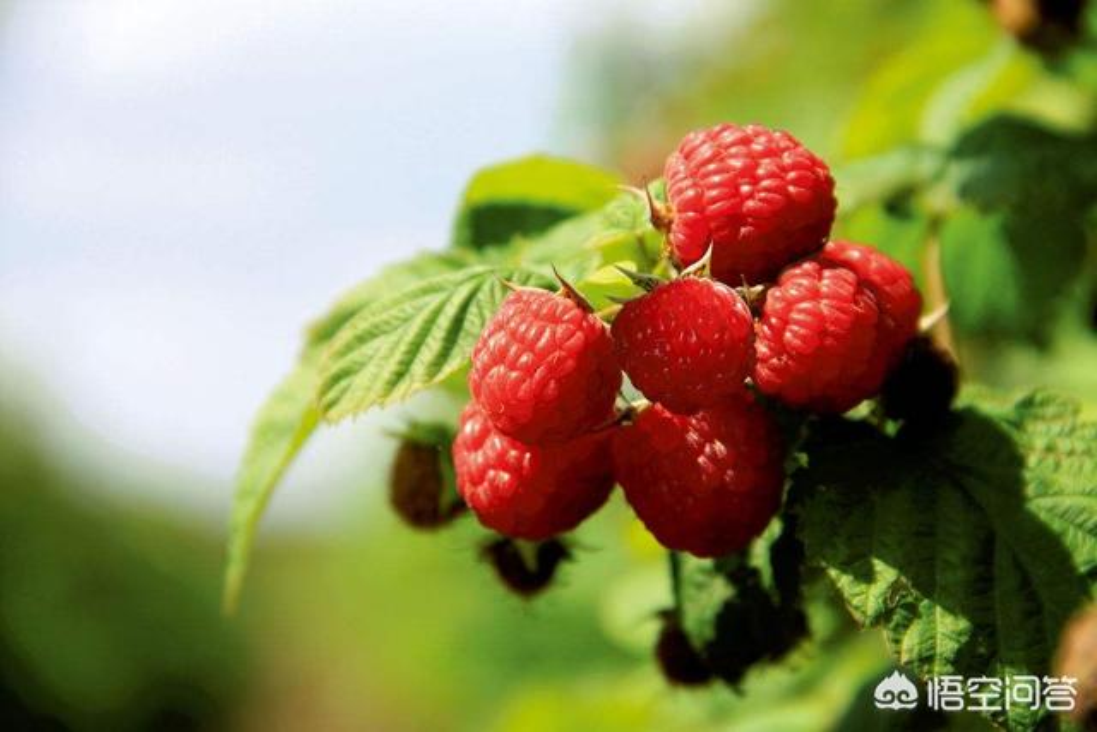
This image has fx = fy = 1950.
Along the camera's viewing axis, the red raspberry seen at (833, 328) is 23.0 cm out.
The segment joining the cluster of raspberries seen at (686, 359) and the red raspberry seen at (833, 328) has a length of 2.0 cm.
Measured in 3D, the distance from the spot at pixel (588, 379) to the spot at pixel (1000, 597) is 5.9 cm.
